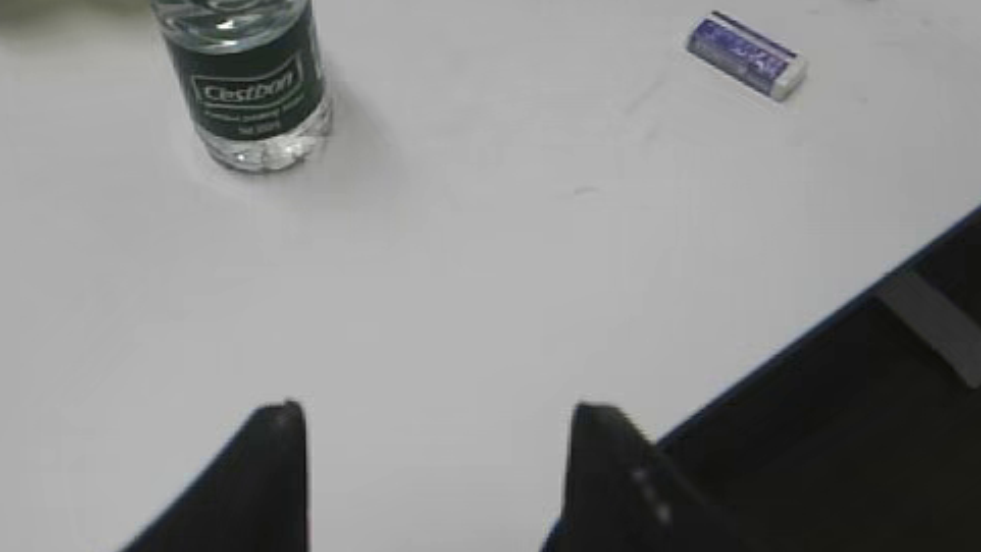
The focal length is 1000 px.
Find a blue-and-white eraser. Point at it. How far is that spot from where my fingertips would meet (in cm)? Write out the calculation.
Where the fingertips would meet: at (435, 500), depth ≈ 12.0 cm
Blue-and-white eraser: at (771, 70), depth ≈ 43.1 cm
Ahead = object depth − fingertip depth = 43.1 − 12.0 = 31.1 cm
Right of the fingertips ≈ 15.1 cm
Down from the fingertips ≈ -9.3 cm
Total distance = √(ahead² + right² + down²) = √(31.1² + 15.1² + (-9.3)²) = 35.8 cm
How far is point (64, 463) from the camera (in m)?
0.360
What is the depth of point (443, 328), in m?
0.382
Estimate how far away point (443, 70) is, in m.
0.453
